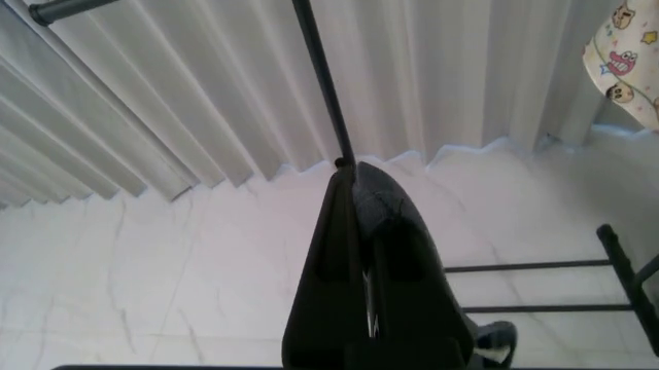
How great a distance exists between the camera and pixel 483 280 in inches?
45.25

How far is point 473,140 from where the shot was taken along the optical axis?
4.729 ft

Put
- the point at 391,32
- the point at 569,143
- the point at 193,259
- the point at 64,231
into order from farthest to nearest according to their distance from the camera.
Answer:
the point at 64,231, the point at 193,259, the point at 569,143, the point at 391,32

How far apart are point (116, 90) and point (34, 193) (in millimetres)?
1303

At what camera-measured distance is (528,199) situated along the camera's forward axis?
1.271 meters

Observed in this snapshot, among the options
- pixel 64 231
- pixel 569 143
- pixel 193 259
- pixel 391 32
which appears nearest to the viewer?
pixel 391 32

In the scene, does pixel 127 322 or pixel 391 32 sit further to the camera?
pixel 127 322

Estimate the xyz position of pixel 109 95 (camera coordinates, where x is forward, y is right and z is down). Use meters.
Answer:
(1.359, -0.892, -0.384)

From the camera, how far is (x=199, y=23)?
3.720 feet

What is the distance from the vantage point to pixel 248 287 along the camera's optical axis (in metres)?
1.394

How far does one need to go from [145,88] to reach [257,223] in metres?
0.738

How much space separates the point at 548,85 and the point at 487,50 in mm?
242

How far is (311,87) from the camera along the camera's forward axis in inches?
51.17

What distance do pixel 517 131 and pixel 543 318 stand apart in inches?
28.52

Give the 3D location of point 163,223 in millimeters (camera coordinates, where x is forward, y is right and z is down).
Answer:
(1745, -856, 187)

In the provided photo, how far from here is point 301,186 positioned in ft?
5.383

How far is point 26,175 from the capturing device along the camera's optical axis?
1.908m

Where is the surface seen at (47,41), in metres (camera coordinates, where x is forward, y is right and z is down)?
(1.174, -0.993, -0.525)

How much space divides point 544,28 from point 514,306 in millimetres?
880

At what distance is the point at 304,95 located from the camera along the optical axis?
1.323m

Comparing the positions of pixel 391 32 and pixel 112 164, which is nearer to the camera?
pixel 391 32

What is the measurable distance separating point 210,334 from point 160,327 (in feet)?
0.841

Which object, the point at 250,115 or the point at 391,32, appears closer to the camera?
the point at 391,32
